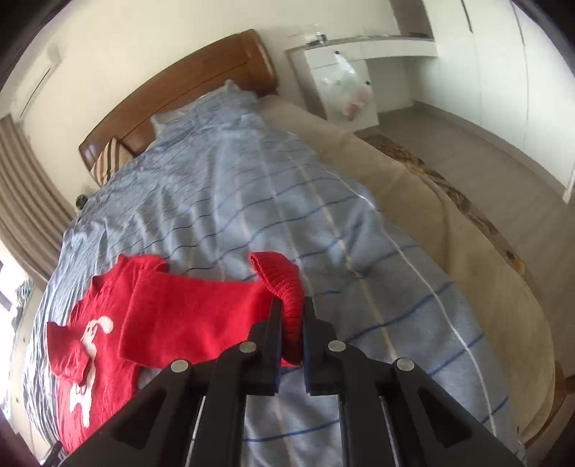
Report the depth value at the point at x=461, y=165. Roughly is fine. 991 millimeters
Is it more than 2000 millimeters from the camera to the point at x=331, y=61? No
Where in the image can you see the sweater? x=187, y=316
